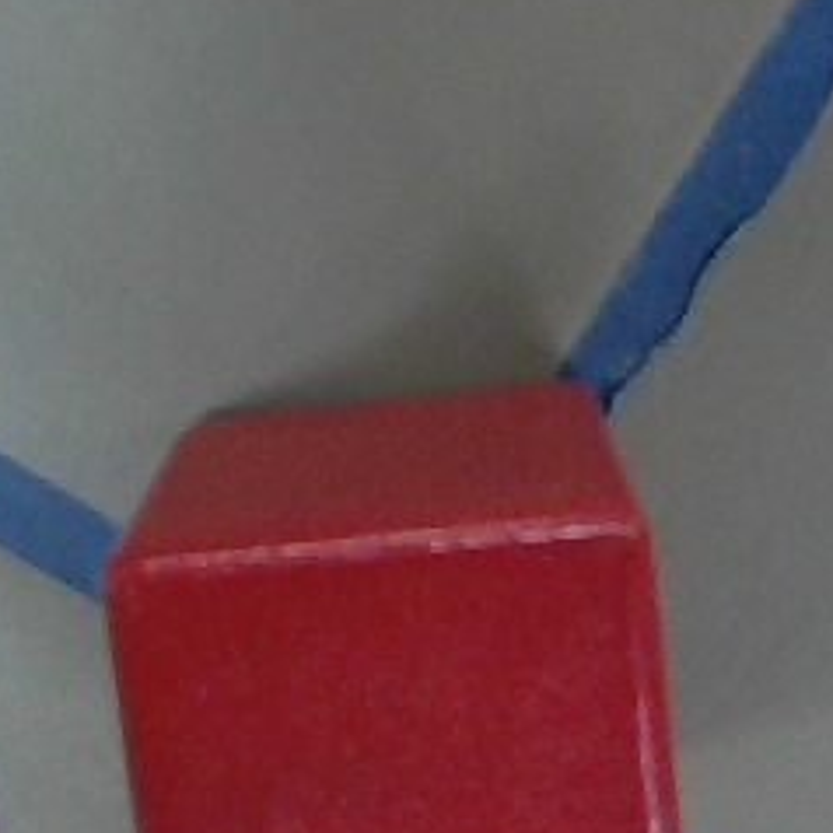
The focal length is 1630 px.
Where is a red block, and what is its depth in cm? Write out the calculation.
Pixel: (390, 656)
Edges: (126, 750), (663, 696)
Span in the image = sqrt((663 - 126)^2 + (750 - 696)^2) = 540 px
Physical span ≈ 4.8 cm
Depth = focal length * physical span / span in the image = 1630 * 4.8 / 540 = 14.5 cm
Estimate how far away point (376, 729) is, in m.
0.144
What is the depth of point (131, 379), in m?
0.193
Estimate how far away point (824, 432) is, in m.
0.189
